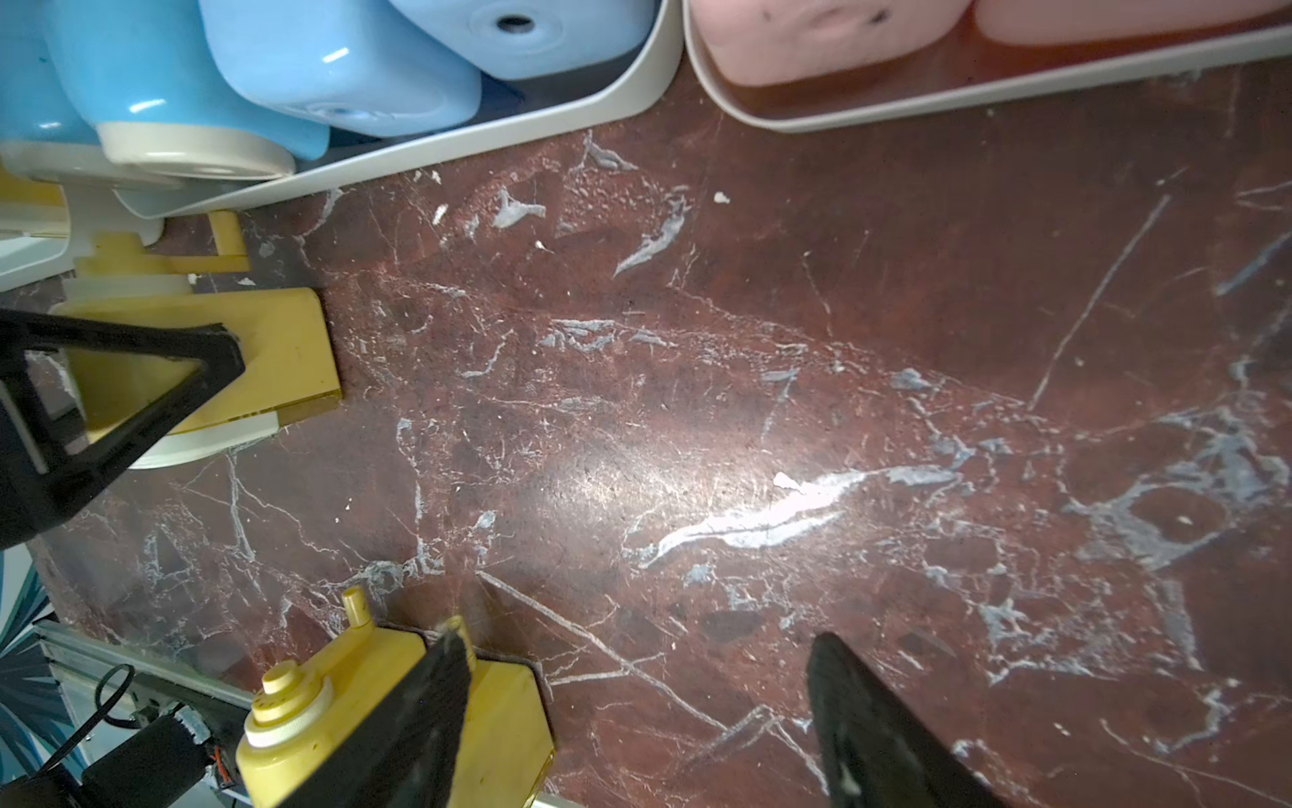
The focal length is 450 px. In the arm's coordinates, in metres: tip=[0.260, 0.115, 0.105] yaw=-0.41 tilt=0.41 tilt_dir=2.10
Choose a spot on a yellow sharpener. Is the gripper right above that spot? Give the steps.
Yellow sharpener: at (316, 699)
Spot straight below the gripper: (717, 477)
Gap right in the picture ≈ -0.183 m
Gap up in the picture ≈ -0.116 m
Picture right, in the arm's axes = (cos(yaw), sin(yaw)) = (cos(-0.41), sin(-0.41)) = (0.917, -0.399)
Picture up, in the arm's axes = (-sin(yaw), cos(yaw)) = (0.399, 0.917)
Move = gap right · picture right + gap up · picture up = -0.183 · (0.917, -0.399) + (-0.116) · (0.399, 0.917) = (-0.214, -0.033) m
New position = tip + move = (0.260, 0.115) + (-0.214, -0.033) = (0.046, 0.082) m
Distance to move = √((-0.214)² + (-0.033)²) = 0.217 m
Lined up (within 0.02 m)? 0.217 ≥ 0.02, so no
